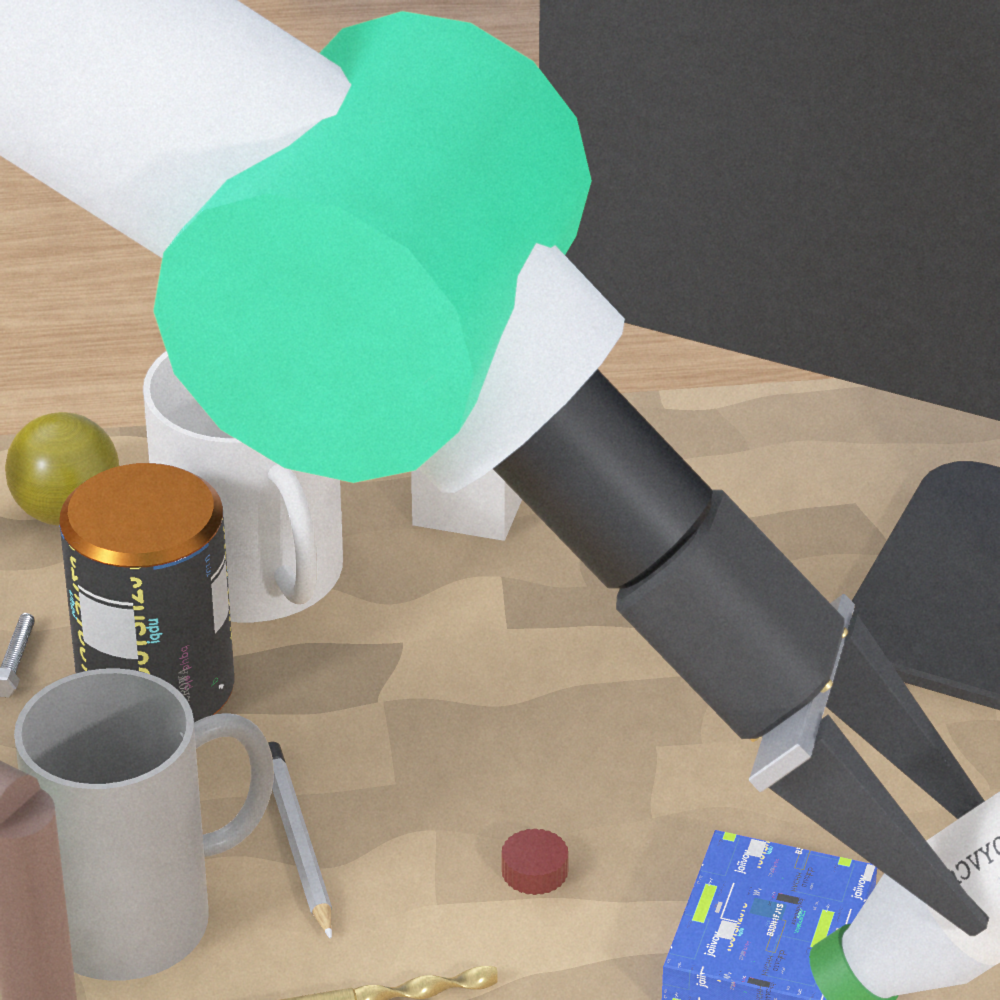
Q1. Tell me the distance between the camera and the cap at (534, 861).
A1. I'd estimate 1.46 m.

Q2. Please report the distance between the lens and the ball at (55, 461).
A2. 1.62 m.

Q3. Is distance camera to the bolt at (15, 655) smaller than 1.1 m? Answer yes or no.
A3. no

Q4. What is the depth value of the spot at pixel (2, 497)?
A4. I'd say 1.68 m.

